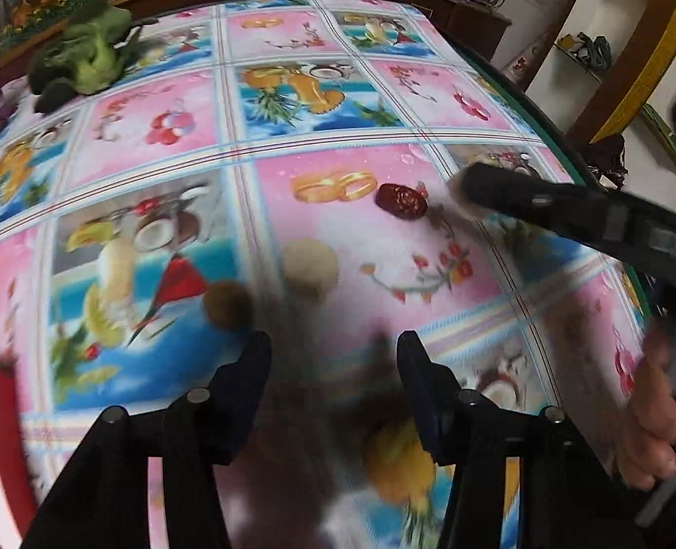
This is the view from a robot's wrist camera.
- farther item, the red date at (401, 200) vs the brown round fruit at (228, 306): The red date
- closer one (the surface at (525, 124), the surface at (249, 240)): The surface at (249, 240)
- spatial distance the surface at (230, 308) to the red date at (401, 200): 0.107 m
- depth reading for the surface at (125, 393): 0.107 m
- measured depth of the surface at (190, 188): 0.158 m
- 3D dist the surface at (143, 63) to the brown round fruit at (228, 306): 0.316 m
- camera depth of the surface at (143, 63): 0.221 m
